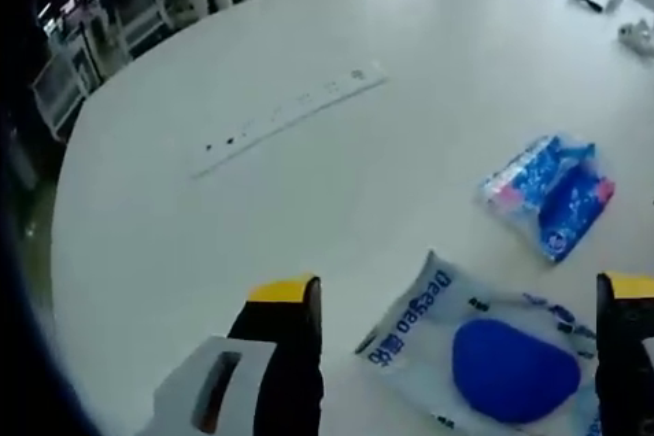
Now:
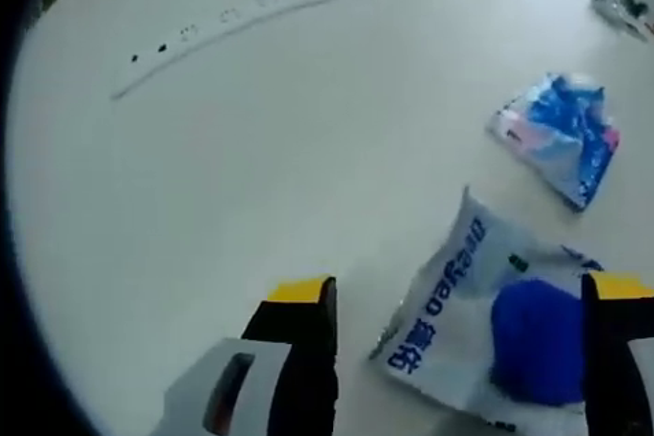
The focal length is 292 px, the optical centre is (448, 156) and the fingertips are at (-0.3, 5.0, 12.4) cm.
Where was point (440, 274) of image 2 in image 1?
[406, 307]
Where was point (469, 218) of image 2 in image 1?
[433, 271]
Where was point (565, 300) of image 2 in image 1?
[520, 336]
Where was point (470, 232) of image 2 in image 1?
[434, 280]
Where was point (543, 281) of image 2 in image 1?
[500, 321]
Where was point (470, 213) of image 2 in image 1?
[434, 267]
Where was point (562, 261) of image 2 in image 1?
[525, 305]
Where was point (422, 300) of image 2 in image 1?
[393, 321]
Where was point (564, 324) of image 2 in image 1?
[518, 355]
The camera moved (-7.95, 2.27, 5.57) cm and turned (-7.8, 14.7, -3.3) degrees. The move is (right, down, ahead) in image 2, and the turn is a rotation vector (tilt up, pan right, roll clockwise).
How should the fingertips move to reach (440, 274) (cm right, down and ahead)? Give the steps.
Match in image 1: (406, 307)
Lens distortion: significant, but it mostly cancels in the depth
Corrected for the turn = (406, 307) rotated by (7.8, -14.7, 3.3) degrees = (322, 264)
Parallax in x = 322 - 440 = -118 px
Pixels from centre = 322 - 448 = -126 px
Depth = (focal length · move right - pixels from centre · move ahead) / parallax = (292 · (-7.95) - (-126) · 5.57) / (-118) = (-2321.4 - (-701.82)) / (-118) = -1619.58 / (-118) = 13.7 cm
Right of the camera ≈ -0.4 cm
Down from the camera ≈ 5.9 cm
From the fingertips = (right, down, depth) - fingertips = (-0.4, 5.9, 13.7) - (-0.3, 5.0, 12.4) = (-0.1, 0.9, 1.3) cm
Between the fingers? maybe
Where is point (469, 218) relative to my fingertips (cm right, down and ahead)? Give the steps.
Match in image 1: (433, 271)
Lens distortion: small
Corrected for the turn = (433, 271) rotated by (7.8, -14.7, 3.3) degrees = (352, 228)
Parallax in x = 352 - 469 = -117 px
Pixels from centre = 352 - 448 = -96 px
Depth = (focal length · move right - pixels from centre · move ahead) / parallax = (292 · (-7.95) - (-96) · 5.57) / (-117) = (-2321.4 - (-534.72)) / (-117) = -1786.68 / (-117) = 15.3 cm
Right of the camera = (x - centre x) · depth / focal length = (469 - 448) · 15.3 / 292 = 1.1 cm
Down from the camera = (y - centre y) · depth / focal length = (218 - 156) · 15.3 / 292 = 3.2 cm
From the fingertips = (right, down, depth) - fingertips = (1.1, 3.2, 15.3) - (-0.3, 5.0, 12.4) = (1.4, -1.8, 2.9) cm
Between the fingers? no
